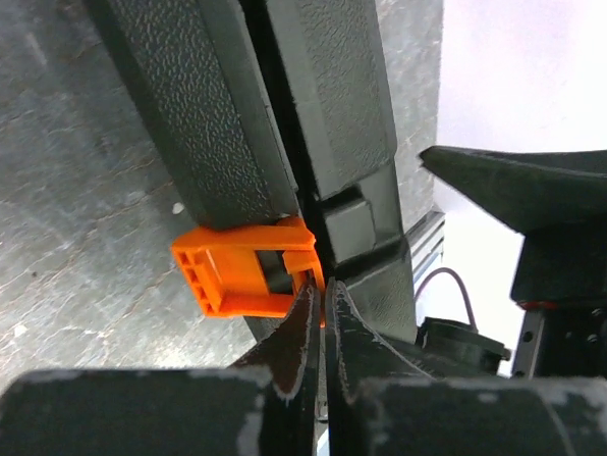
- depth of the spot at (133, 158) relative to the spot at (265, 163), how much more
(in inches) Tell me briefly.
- Around 3.9 inches, I think.
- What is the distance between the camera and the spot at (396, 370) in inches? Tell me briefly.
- 3.0 inches or so.
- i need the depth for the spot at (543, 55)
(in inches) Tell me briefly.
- It's 22.0 inches away.
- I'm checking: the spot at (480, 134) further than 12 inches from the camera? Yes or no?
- Yes.
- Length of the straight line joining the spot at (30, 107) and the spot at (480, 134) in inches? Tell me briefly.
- Estimated: 23.2 inches.
